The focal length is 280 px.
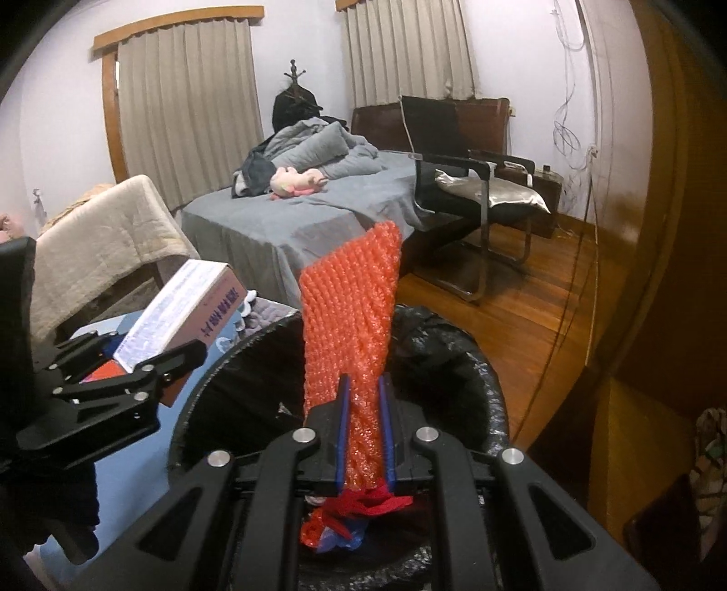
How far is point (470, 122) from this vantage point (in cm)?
189.9

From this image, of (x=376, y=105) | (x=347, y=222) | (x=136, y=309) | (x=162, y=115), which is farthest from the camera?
(x=376, y=105)

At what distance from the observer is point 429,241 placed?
4.960 feet

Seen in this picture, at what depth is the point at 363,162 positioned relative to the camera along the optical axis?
1.586 metres

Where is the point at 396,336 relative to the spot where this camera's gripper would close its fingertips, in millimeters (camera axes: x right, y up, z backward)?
(39, 4, -214)

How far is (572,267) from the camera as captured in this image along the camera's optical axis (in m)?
1.422

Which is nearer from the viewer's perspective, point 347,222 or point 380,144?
point 347,222

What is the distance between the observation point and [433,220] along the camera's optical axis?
1.407m

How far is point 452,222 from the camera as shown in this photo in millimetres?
1608

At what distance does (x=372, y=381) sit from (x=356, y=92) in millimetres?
3425

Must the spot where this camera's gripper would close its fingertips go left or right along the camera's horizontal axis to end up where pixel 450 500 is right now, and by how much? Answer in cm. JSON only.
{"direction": "right", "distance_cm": 1.9}

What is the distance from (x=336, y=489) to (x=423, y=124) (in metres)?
1.440

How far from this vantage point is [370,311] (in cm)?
14.1

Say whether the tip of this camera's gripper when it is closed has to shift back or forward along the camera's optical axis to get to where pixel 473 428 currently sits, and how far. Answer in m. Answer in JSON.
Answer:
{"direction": "forward", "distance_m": 0.096}

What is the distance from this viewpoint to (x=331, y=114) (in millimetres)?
2864

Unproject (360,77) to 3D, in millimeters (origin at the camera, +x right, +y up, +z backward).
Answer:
(-41, 2600, -2311)

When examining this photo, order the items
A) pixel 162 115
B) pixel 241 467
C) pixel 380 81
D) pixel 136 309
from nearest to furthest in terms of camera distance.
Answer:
pixel 241 467, pixel 136 309, pixel 162 115, pixel 380 81

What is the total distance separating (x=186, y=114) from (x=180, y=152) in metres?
0.410

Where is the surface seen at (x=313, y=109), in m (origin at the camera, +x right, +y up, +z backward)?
(-0.574, 2.279, -2.546)

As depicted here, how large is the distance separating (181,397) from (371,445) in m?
0.313

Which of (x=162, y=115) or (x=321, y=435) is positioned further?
(x=162, y=115)

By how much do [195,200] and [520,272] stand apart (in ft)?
8.309

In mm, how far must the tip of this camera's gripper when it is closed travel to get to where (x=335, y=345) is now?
28

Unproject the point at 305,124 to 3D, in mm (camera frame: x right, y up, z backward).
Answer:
(-380, 1191, -1482)

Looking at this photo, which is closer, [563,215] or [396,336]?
[396,336]

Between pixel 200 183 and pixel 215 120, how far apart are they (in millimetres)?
689

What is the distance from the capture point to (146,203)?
588mm
